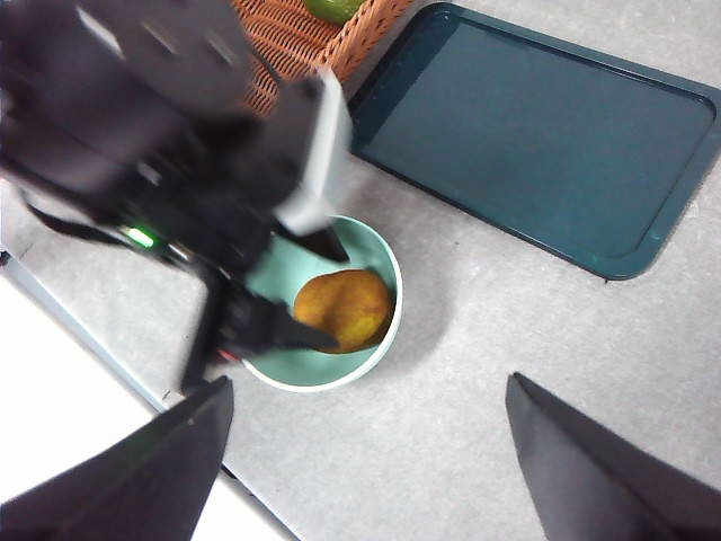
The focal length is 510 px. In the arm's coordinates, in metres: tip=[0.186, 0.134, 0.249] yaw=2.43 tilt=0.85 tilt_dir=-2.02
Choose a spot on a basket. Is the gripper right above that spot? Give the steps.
Basket: pixel (300, 34)
Spot straight below the gripper: (471, 466)
Gap right in the picture ≈ -0.128 m
Gap up in the picture ≈ 0.382 m
Picture right, in the arm's axes = (cos(yaw), sin(yaw)) = (cos(2.43), sin(2.43)) = (-0.757, 0.653)
Picture up, in the arm's axes = (-sin(yaw), cos(yaw)) = (-0.653, -0.757)
Move = gap right · picture right + gap up · picture up = -0.128 · (-0.757, 0.653) + 0.382 · (-0.653, -0.757) = (-0.153, -0.373) m
Goal = tip + move = (0.186, 0.134) + (-0.153, -0.373) = (0.033, -0.239) m
Distance to move = √((-0.153)² + (-0.373)²) = 0.403 m
Lined up (within 0.02 m)? 0.403 ≥ 0.02, so no
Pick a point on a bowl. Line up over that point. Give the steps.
Bowl: pixel (377, 338)
Spot straight below the gripper: (471, 466)
Gap right in the picture ≈ -0.053 m
Gap up in the picture ≈ 0.078 m
Picture right, in the arm's axes = (cos(yaw), sin(yaw)) = (cos(2.43), sin(2.43)) = (-0.757, 0.653)
Picture up, in the arm's axes = (-sin(yaw), cos(yaw)) = (-0.653, -0.757)
Move = gap right · picture right + gap up · picture up = -0.053 · (-0.757, 0.653) + 0.078 · (-0.653, -0.757) = (-0.011, -0.094) m
Goal = tip + move = (0.186, 0.134) + (-0.011, -0.094) = (0.175, 0.040) m
Distance to move = √((-0.011)² + (-0.094)²) = 0.095 m
Lined up to begin with (within 0.02 m)? 0.095 ≥ 0.02, so no
